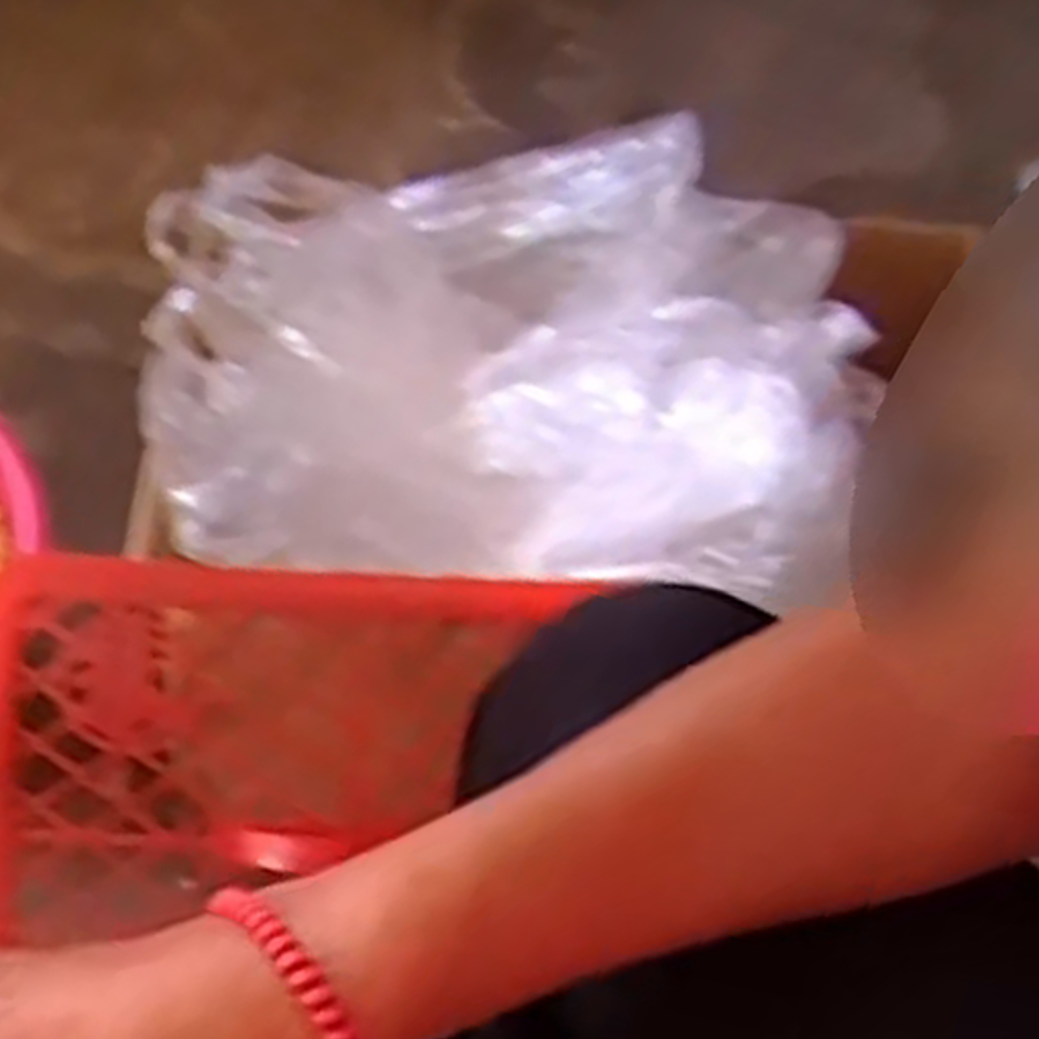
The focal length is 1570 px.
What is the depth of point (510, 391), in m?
0.78
